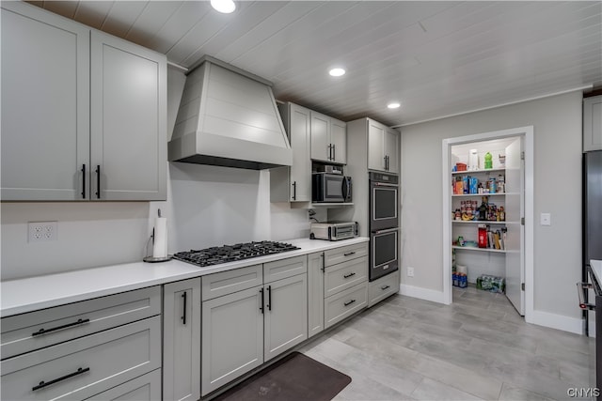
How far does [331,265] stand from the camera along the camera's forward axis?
2.87 m

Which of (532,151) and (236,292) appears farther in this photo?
(532,151)

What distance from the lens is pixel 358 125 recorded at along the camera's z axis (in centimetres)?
351

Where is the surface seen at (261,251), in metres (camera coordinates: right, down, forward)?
(-0.33, 0.41, 2.32)

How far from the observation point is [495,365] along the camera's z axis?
7.61 feet

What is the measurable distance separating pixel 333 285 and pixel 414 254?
1645 mm

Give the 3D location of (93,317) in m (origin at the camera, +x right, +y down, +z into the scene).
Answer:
(-1.04, 0.59, 1.42)

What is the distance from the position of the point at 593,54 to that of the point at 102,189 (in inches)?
141

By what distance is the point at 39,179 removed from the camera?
1509 mm

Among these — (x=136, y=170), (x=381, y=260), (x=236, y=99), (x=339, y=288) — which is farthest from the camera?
(x=381, y=260)

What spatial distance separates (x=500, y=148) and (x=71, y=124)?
5.38m

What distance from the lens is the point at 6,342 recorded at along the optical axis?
1200mm

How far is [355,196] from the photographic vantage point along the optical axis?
11.7 ft

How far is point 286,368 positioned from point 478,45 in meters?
2.85

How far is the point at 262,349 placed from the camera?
221cm

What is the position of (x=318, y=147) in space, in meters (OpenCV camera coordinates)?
(0.20, -0.60, 3.21)

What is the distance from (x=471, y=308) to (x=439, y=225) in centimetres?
109

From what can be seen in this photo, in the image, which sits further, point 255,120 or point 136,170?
point 255,120

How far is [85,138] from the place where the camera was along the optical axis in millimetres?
1648

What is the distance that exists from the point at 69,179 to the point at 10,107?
0.42 metres

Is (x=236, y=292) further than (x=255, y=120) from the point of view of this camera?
No

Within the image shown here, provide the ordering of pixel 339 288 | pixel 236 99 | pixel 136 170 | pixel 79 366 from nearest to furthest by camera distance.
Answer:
1. pixel 79 366
2. pixel 136 170
3. pixel 236 99
4. pixel 339 288

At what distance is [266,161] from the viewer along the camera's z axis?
2.40m
